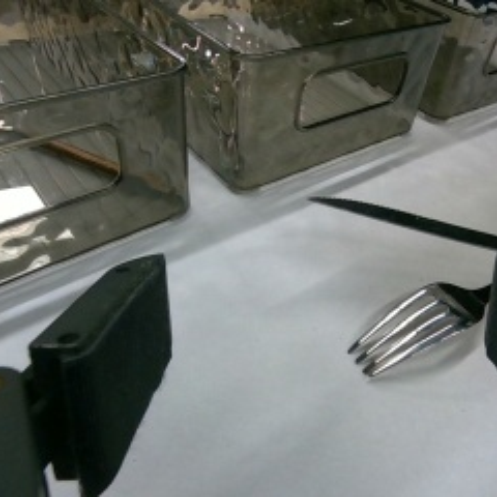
Q: Assuming x increases rightward, does the blade have a smaller x-coordinate than the image's centre pixel?
A: yes
B: no
A: B
Q: If the robot was trying to centre the blade, did its aim overshoot to the left?
A: no
B: yes
A: B
